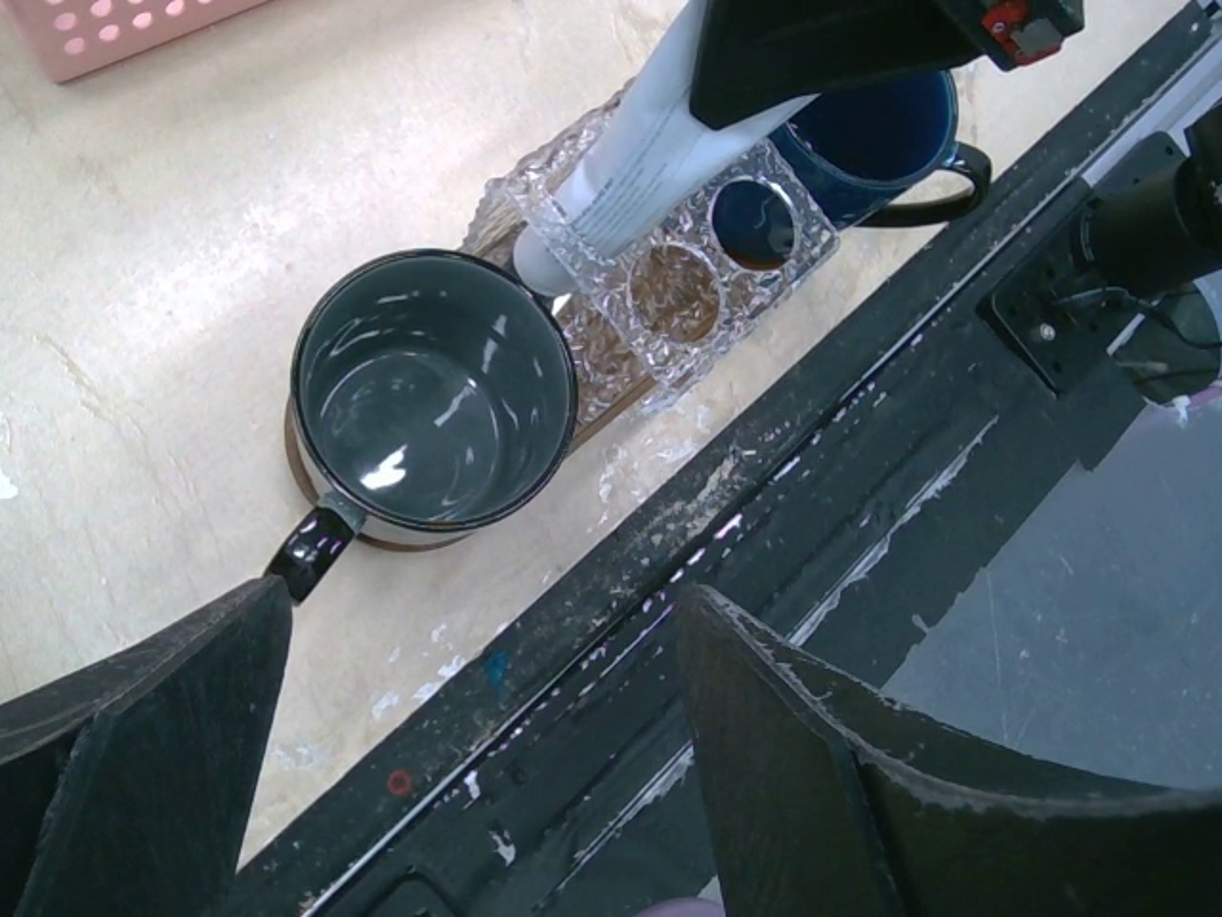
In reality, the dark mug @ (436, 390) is 9.2 cm wide.
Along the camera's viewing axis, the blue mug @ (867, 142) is 37.1 cm out.
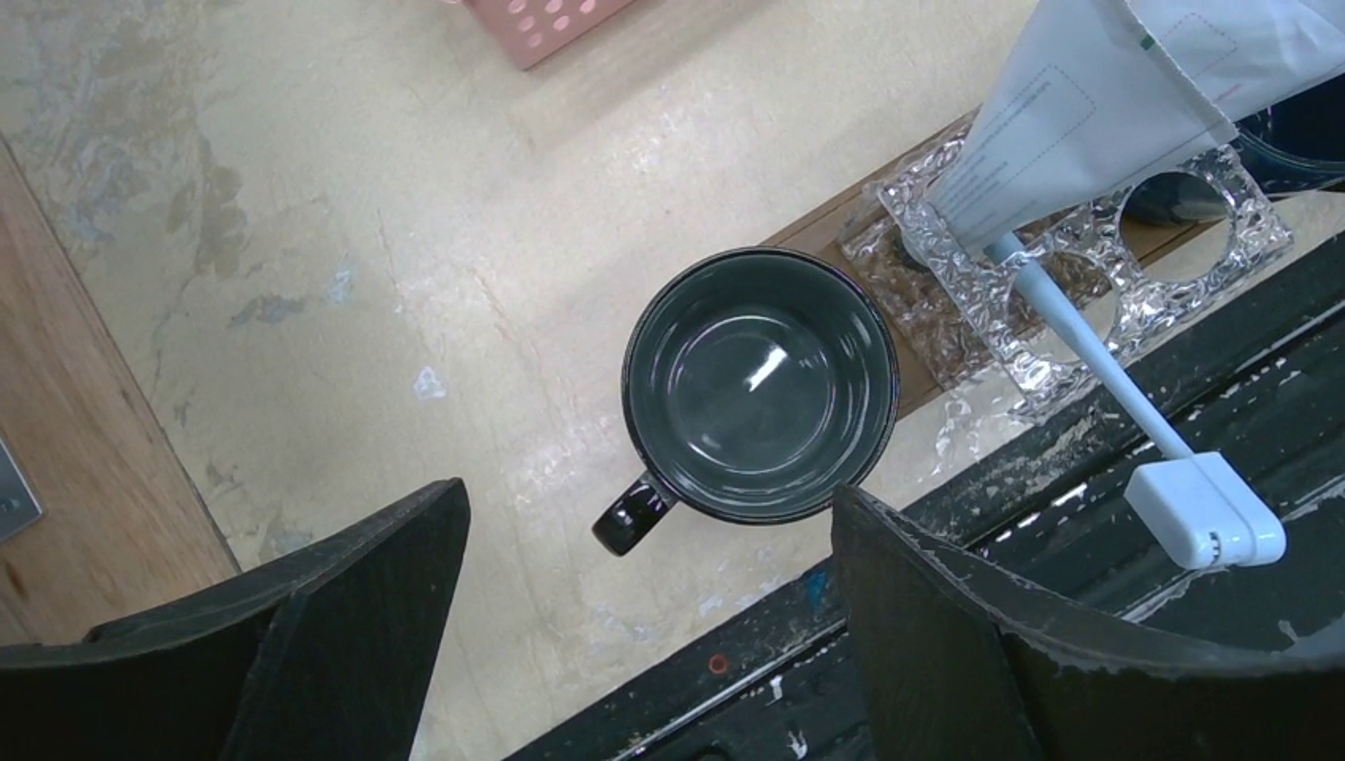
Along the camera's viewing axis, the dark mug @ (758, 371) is 30.2 cm out.
